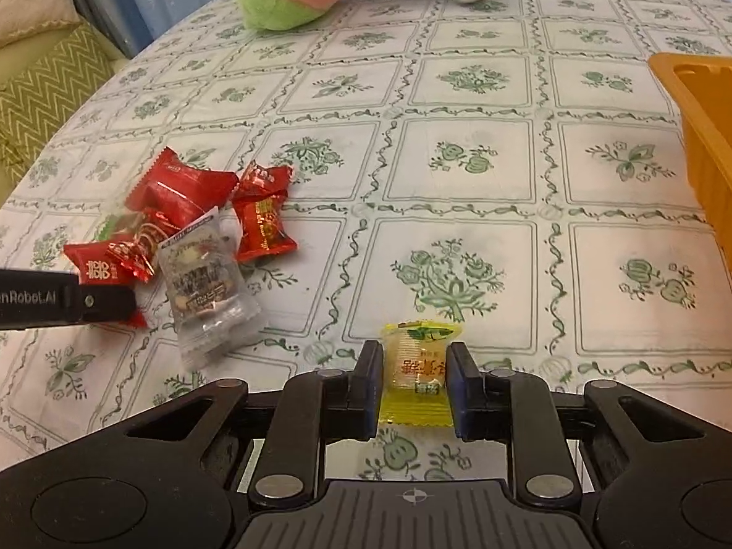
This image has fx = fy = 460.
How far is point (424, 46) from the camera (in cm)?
37.5
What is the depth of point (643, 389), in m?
0.162
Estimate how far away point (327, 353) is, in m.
0.196
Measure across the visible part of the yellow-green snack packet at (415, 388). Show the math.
Actual size ~ 3.4 cm
Edge pixels: (412, 425), (422, 320)
Size in the image = sqrt((422 - 412)**2 + (425 - 320)**2) = 105 px
